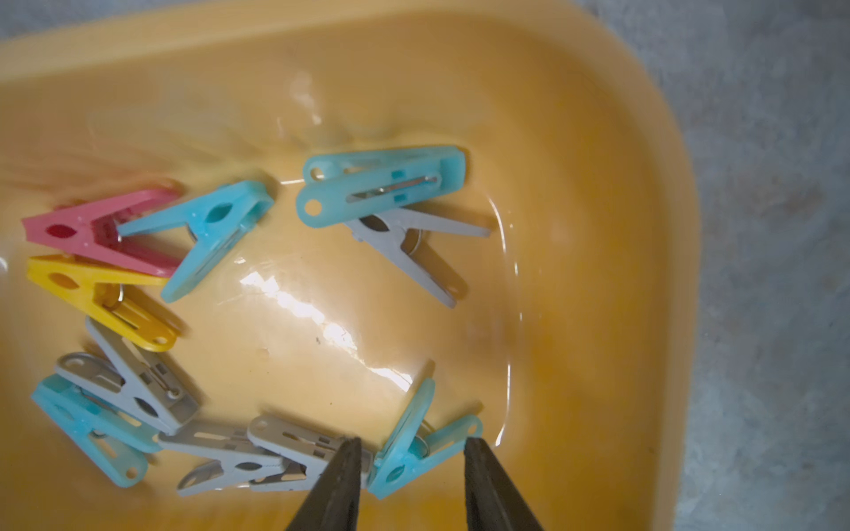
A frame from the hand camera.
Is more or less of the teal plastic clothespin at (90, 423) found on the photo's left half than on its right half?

More

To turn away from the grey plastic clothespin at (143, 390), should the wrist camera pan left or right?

Right

